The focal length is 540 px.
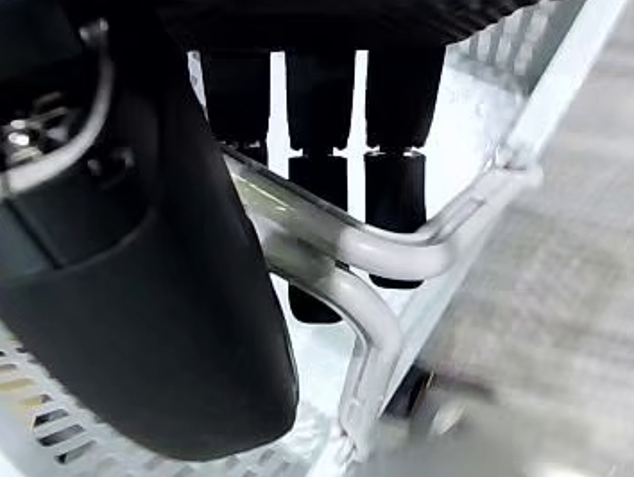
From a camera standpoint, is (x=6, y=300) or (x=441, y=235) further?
(x=441, y=235)

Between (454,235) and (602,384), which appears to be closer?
(454,235)

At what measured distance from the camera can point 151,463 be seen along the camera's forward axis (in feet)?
1.054

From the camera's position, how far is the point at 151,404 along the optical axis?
0.234ft

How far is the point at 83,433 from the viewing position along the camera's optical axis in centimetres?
31.7

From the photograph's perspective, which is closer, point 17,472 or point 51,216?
point 51,216

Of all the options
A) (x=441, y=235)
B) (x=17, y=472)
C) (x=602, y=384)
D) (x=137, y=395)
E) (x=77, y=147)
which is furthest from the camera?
(x=602, y=384)

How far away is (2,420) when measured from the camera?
299mm

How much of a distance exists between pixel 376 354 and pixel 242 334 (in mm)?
47

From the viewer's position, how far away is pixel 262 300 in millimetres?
74

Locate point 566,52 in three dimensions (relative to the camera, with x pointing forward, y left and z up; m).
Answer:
(0.240, -0.108, 0.081)

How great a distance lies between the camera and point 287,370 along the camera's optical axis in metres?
0.084

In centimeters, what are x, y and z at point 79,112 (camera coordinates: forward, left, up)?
(5.0, 2.3, 1.2)

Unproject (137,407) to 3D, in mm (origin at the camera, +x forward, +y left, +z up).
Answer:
(72, 24, -23)

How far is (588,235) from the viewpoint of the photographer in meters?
0.629

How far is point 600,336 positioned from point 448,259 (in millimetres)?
586

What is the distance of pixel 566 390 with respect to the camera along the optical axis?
605mm

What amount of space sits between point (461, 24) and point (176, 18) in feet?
0.123

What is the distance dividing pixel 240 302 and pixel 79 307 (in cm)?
2.0

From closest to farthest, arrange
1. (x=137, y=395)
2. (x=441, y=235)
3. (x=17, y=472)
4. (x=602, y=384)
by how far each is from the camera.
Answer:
1. (x=137, y=395)
2. (x=441, y=235)
3. (x=17, y=472)
4. (x=602, y=384)

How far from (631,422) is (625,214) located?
0.221m

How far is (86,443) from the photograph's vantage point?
1.031 ft
